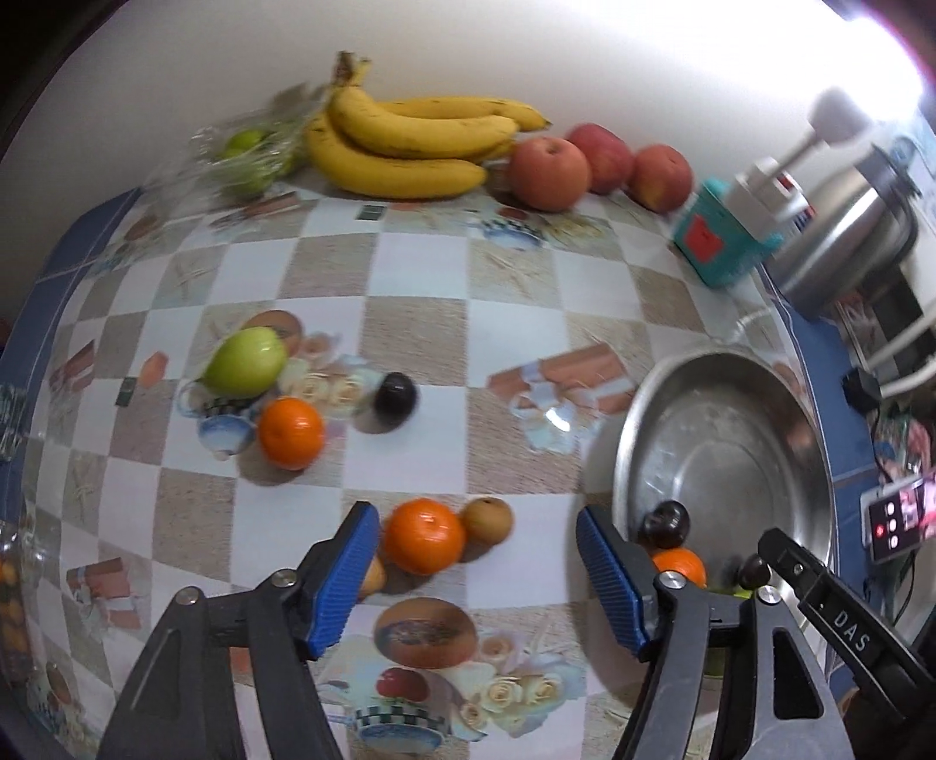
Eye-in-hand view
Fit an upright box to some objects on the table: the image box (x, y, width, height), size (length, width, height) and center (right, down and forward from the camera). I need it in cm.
- green pear: [201, 326, 87, 73]; [5.1, 3.6, 3.3]; [-12.7, -0.6, 18.2] cm

